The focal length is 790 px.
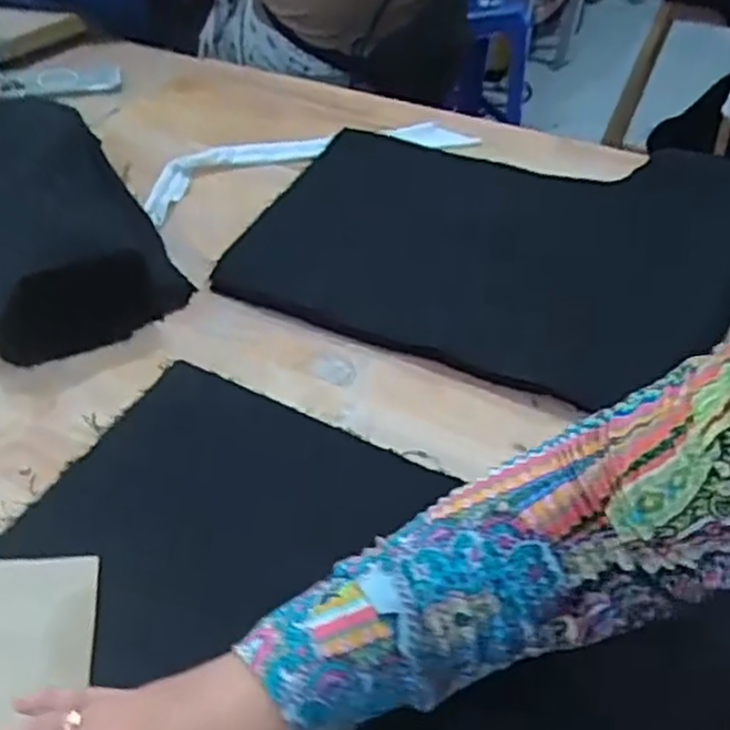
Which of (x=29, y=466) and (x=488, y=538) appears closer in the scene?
(x=488, y=538)

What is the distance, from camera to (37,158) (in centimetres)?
76.3

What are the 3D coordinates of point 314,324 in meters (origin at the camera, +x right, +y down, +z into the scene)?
(-0.043, -0.034, 0.663)

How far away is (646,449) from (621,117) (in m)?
1.684

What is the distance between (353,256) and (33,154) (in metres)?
0.346

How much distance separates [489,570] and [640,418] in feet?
0.320

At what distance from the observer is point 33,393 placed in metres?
0.590

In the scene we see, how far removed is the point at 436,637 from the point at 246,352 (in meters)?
0.330

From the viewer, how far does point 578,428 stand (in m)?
0.399

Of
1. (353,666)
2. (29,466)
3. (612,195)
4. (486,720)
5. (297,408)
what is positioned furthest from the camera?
(612,195)

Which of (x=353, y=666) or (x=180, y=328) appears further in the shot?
(x=180, y=328)

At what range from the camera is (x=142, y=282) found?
2.108 ft

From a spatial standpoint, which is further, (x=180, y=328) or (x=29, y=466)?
(x=180, y=328)

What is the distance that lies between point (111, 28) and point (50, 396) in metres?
0.900

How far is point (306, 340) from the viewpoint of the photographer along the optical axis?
0.654 meters

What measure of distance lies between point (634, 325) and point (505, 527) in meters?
0.686

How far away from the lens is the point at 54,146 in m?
0.778

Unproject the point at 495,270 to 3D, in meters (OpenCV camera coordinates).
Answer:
(0.142, -0.104, 0.896)

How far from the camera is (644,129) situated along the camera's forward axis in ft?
7.537

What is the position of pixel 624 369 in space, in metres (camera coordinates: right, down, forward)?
(0.323, 0.008, 1.023)

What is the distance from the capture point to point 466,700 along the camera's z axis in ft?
1.353

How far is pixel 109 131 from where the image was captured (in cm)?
87.2

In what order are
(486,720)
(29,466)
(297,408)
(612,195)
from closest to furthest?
(486,720) → (29,466) → (297,408) → (612,195)
